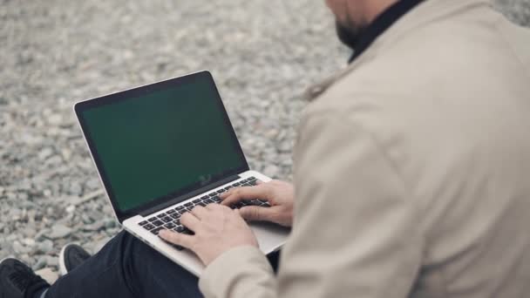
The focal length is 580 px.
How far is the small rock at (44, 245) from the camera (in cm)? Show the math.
Opposite edges: (37, 246), (53, 246)
Actual size ≈ 8.2 cm
Apparent size = 53 − 37 = 16 px
Distance from the camera = focal length × actual size ÷ apparent size = 580 × 8.2 ÷ 16 = 297.2 cm
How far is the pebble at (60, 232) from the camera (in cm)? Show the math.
Opposite edges: (50, 231), (71, 231)
Actual size ≈ 11.1 cm
Apparent size = 71 − 50 = 21 px
Distance from the camera = focal length × actual size ÷ apparent size = 580 × 11.1 ÷ 21 = 306.6 cm
